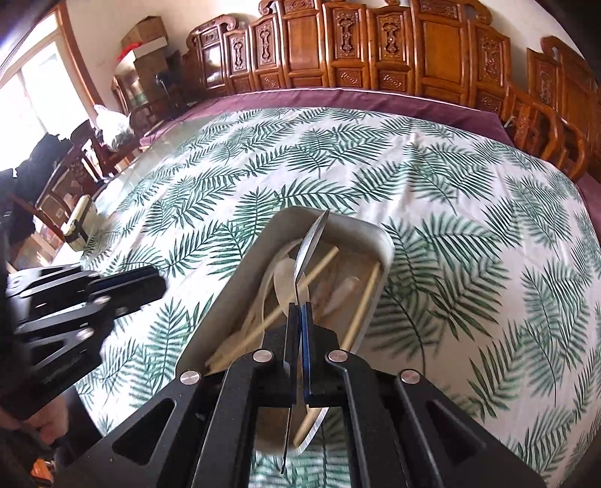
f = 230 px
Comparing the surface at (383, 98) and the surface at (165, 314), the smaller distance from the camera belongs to the surface at (165, 314).
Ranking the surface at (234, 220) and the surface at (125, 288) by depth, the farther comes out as the surface at (234, 220).
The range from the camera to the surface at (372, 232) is 203 mm.
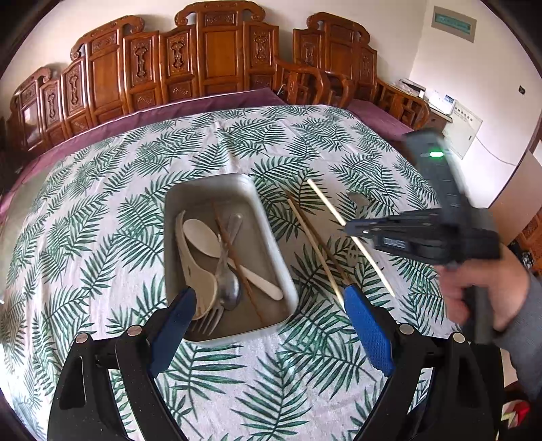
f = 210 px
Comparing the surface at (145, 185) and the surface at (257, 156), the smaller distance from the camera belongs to the surface at (145, 185).
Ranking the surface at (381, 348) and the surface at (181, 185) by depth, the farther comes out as the surface at (181, 185).
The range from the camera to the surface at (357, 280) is 257 mm.
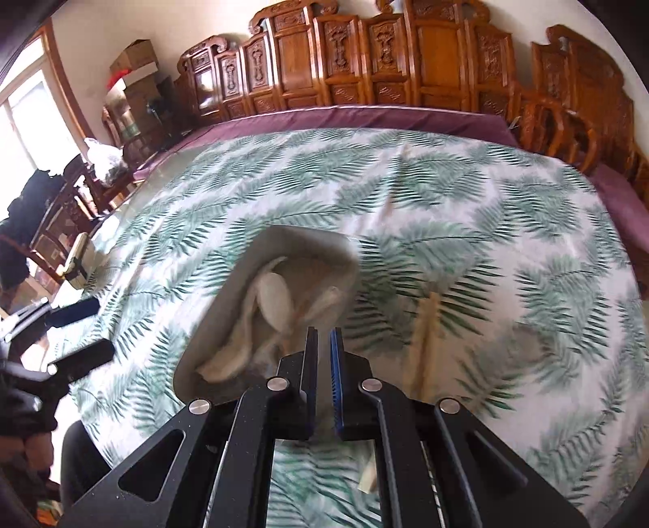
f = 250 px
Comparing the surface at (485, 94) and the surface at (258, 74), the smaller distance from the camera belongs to the surface at (485, 94).
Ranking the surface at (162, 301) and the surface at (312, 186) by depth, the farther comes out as the surface at (312, 186).
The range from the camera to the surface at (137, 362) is 258 mm.
